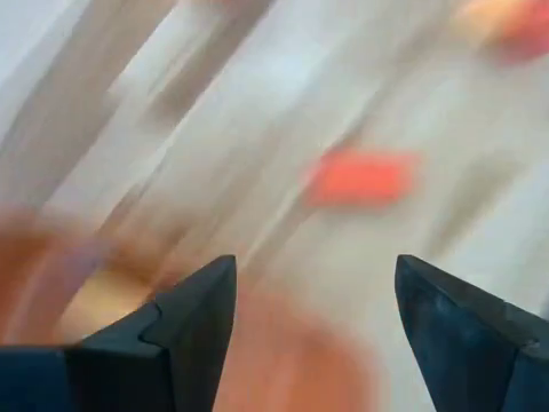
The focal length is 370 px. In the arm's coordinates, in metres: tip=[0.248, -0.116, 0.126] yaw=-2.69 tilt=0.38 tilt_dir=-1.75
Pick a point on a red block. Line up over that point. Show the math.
Red block: pixel (363, 176)
Where the gripper would land: (253, 229)
Error right in the picture ≈ 0.071 m
Error up in the picture ≈ 0.034 m
Picture right, in the arm's axes = (cos(yaw), sin(yaw)) = (cos(-2.69), sin(-2.69)) = (-0.900, -0.436)
Picture up, in the arm's axes = (-sin(yaw), cos(yaw)) = (0.436, -0.900)
Move = error right · picture right + error up · picture up = 0.071 · (-0.900, -0.436) + 0.034 · (0.436, -0.900) = (-0.049, -0.062) m
Goal = tip + move = (0.248, -0.116) + (-0.049, -0.062) = (0.199, -0.178) m
Length of the move = √((-0.049)² + (-0.062)²) = 0.079 m
Already lined up (within 0.02 m)? 0.079 ≥ 0.02, so no
